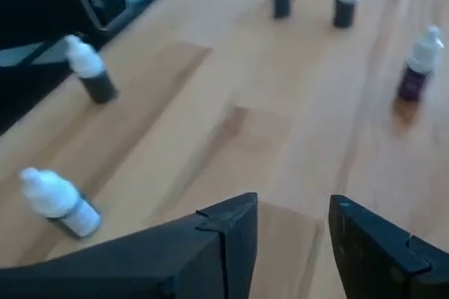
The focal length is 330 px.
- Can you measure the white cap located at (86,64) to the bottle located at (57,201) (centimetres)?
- ~10.6 cm
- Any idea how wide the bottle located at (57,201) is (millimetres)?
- ~19 mm
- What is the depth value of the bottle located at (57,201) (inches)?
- ~5.8 in
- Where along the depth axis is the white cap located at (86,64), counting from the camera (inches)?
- ~8.4 in
